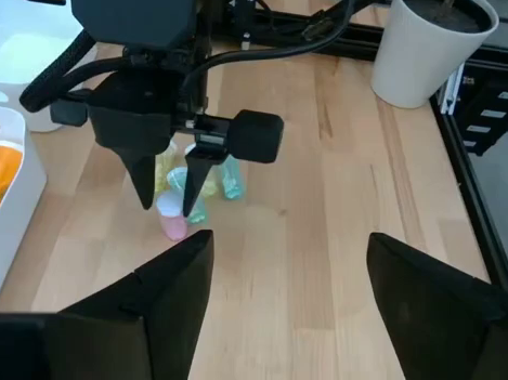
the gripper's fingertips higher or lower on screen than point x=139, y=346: Higher
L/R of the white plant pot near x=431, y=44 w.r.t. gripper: Right
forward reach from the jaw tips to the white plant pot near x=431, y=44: 377 millimetres
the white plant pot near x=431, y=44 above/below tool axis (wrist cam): 76 millimetres up
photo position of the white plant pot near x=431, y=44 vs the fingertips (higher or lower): Higher
